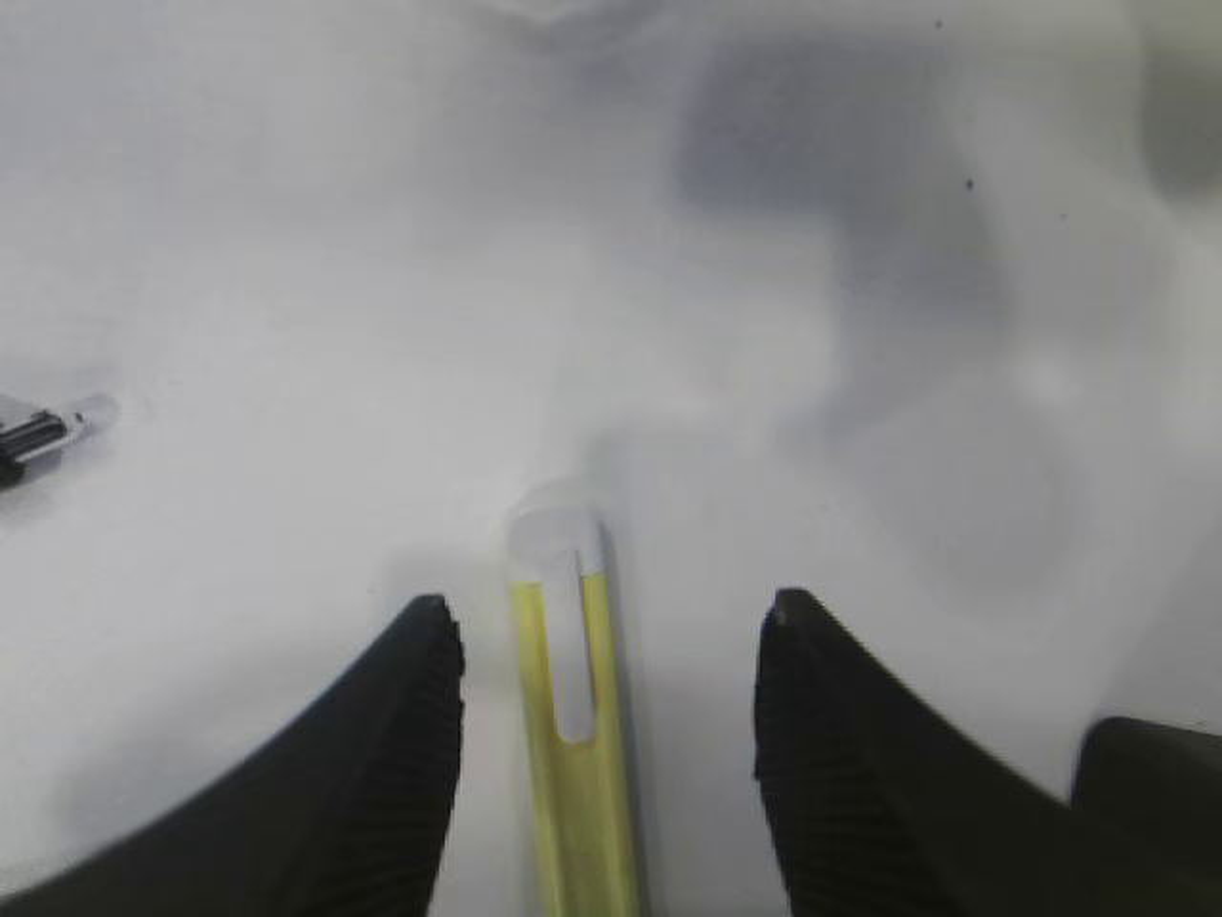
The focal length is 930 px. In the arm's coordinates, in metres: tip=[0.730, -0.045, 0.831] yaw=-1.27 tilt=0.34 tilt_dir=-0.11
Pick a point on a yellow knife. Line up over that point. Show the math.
Yellow knife: at (573, 746)
Where the gripper would land: (575, 558)
Offset right in the image ≈ -0.001 m
Offset up in the image ≈ -0.028 m
Image right, in the arm's axes = (cos(yaw), sin(yaw)) = (cos(-1.27), sin(-1.27)) = (0.296, -0.955)
Image up, in the arm's axes = (-sin(yaw), cos(yaw)) = (0.955, 0.296)
Move = offset right * image right + offset up * image up = -0.001 * (0.296, -0.955) + (-0.028) * (0.955, 0.296) = (-0.027, -0.007) m
Goal = tip + move = (0.730, -0.045) + (-0.027, -0.007) = (0.703, -0.052) m
Length of the move = sqrt((-0.027)^2 + (-0.007)^2) = 0.028 m
Lined up before the move (within 0.02 m)? 0.028 >= 0.02, so no
